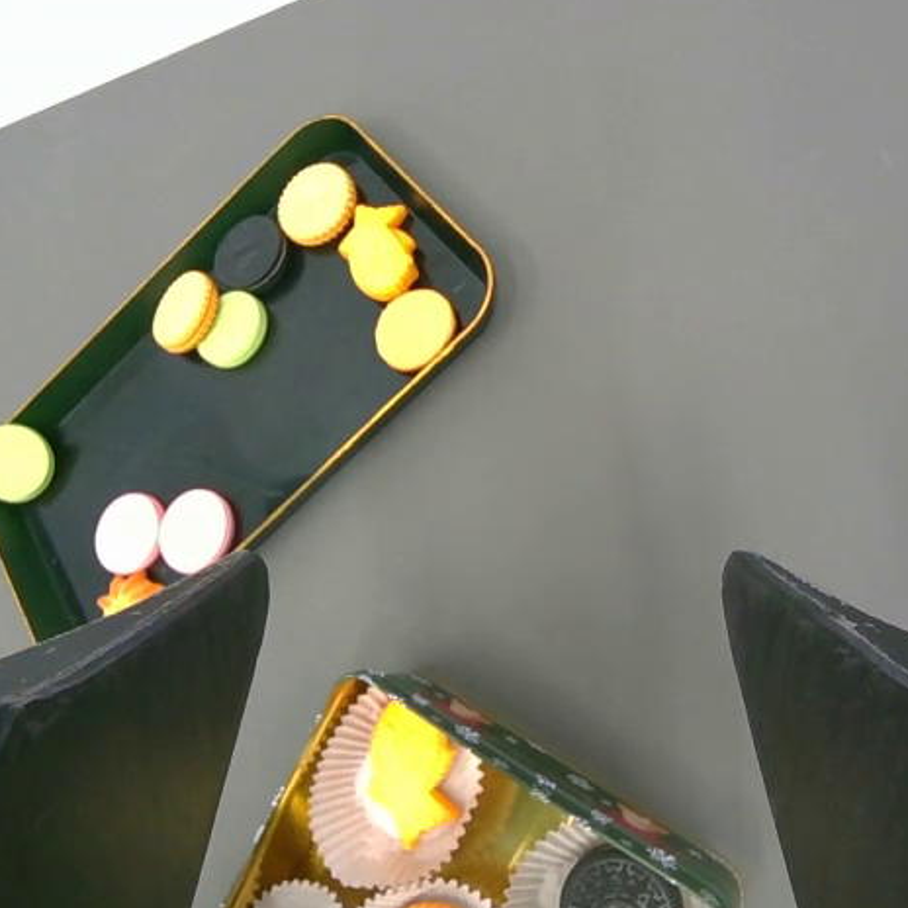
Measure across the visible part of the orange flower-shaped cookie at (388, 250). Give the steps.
True size ≈ 3.9 cm
Opposite edges: (344, 257), (414, 247)
Apparent size = sqrt((414 - 344)^2 + (257 - 247)^2) = 71 px
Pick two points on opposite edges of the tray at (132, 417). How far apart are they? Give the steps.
True size ≈ 31.6 cm
Opposite edges: (17, 600), (425, 192)
Apparent size = sqrt((425 - 17)^2 + (600 - 192)^2) = 577 px
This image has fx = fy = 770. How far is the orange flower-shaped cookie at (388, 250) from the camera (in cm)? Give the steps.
Distance = focal length * true size / apparent size = 770 * 3.9 / 71 = 42.3 cm
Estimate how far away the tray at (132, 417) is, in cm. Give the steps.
Distance = focal length * true size / apparent size = 770 * 31.6 / 577 = 42.2 cm
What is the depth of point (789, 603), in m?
0.116
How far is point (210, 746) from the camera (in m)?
0.121
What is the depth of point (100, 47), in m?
0.526
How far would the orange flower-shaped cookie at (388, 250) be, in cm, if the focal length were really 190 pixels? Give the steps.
Distance = focal length * true size / apparent size = 190 * 3.9 / 71 = 10.4 cm
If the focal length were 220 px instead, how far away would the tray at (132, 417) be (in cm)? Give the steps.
Distance = focal length * true size / apparent size = 220 * 31.6 / 577 = 12.0 cm
